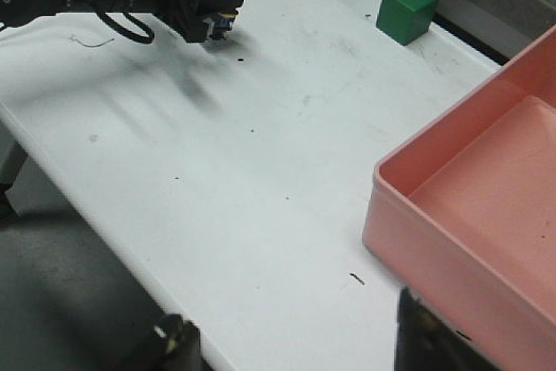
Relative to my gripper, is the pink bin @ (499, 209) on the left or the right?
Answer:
right
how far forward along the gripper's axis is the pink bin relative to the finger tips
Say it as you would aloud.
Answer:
thirty-seven centimetres
